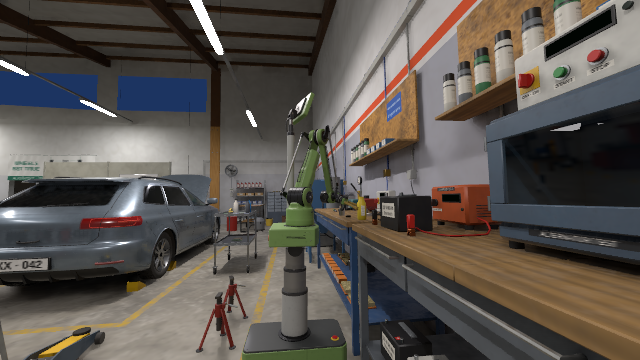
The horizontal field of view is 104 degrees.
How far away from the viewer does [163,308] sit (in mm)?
2509

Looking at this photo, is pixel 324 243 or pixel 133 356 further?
pixel 324 243

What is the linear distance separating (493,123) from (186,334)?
97.00 inches

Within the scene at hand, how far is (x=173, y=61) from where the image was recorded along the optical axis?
10.85m

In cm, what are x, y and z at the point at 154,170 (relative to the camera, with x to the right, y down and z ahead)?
(-553.4, -31.8, 846.7)

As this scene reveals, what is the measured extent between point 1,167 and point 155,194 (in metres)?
12.15

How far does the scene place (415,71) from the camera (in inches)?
85.40

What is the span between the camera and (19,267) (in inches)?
97.46

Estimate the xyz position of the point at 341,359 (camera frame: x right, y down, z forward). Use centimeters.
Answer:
(12.1, 101.1, 142.7)

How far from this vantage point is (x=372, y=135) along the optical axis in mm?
3264

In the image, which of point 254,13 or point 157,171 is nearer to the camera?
point 254,13

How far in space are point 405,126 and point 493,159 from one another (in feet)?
5.25

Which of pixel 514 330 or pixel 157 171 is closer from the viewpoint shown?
pixel 514 330

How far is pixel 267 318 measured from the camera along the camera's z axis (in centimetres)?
226.2

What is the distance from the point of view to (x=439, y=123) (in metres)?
1.90

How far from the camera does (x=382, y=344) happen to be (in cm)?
138.0

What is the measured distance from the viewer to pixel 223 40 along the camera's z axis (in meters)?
8.93

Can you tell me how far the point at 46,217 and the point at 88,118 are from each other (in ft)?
35.48

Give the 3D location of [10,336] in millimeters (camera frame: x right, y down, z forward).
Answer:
(-2484, 1256, 2032)

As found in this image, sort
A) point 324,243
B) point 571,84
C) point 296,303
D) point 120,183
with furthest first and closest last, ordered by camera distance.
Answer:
1. point 324,243
2. point 120,183
3. point 296,303
4. point 571,84

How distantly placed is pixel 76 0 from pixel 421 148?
9.08 metres

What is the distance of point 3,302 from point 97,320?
4.855ft

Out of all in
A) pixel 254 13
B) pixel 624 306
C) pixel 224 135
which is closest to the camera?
pixel 624 306
